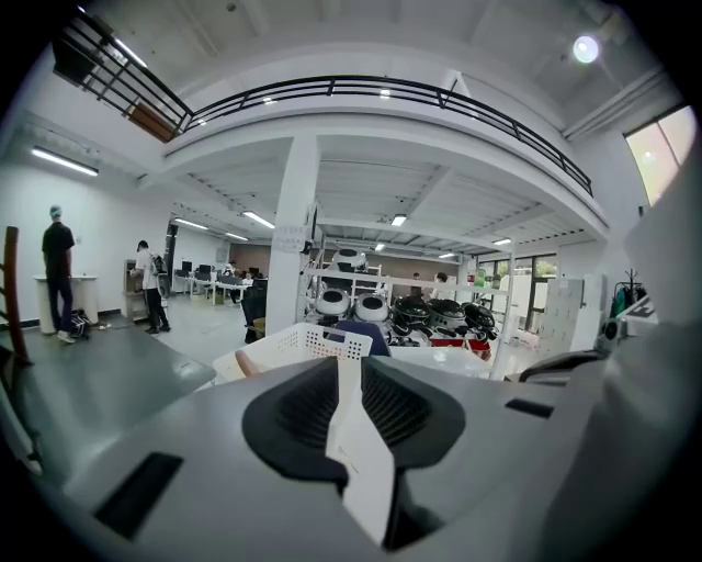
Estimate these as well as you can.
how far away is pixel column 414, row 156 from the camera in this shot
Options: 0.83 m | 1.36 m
1.36 m
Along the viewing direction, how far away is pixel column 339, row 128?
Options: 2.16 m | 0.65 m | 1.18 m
1.18 m
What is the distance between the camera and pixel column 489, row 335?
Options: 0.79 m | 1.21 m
1.21 m
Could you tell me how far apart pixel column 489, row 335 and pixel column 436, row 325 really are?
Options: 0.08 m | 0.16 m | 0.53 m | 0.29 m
0.53 m
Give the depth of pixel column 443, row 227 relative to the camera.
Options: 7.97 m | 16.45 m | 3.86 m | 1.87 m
3.86 m
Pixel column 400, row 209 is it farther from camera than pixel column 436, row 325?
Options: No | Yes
Yes
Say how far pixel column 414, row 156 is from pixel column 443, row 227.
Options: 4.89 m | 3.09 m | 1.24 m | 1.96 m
3.09 m
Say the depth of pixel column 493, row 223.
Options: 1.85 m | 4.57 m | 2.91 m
2.91 m
